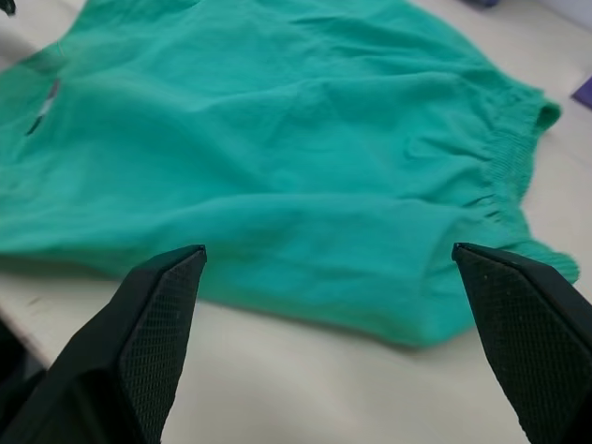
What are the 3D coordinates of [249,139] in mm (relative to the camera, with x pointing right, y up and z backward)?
(-28, 50, -221)

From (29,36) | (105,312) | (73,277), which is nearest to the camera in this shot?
(105,312)

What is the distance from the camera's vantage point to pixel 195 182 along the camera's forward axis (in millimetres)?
203

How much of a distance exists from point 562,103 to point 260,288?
0.390 meters

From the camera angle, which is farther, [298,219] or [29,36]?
[29,36]

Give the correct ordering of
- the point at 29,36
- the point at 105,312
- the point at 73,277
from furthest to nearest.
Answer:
the point at 29,36 → the point at 73,277 → the point at 105,312

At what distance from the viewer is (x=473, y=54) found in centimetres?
33.9

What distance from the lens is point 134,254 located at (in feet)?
0.534

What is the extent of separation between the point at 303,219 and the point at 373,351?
7.1 centimetres

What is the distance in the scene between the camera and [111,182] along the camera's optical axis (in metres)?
0.194

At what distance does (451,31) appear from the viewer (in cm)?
35.4

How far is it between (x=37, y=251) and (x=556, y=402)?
0.184 metres

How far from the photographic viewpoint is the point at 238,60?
0.275m

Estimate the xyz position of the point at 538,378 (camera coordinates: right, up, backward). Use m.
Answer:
(0.045, -0.029, -0.068)

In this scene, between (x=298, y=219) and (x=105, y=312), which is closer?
(x=105, y=312)

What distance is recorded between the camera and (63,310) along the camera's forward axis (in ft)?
0.519

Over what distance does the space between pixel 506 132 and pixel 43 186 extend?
317 millimetres

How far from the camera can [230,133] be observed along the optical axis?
8.50 inches

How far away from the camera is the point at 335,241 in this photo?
0.176 meters

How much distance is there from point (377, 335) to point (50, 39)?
0.967 ft

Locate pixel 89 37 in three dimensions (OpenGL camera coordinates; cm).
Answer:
(-14.8, 13.3, -25.9)

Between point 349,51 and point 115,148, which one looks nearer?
point 115,148

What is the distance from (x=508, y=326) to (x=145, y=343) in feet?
0.239
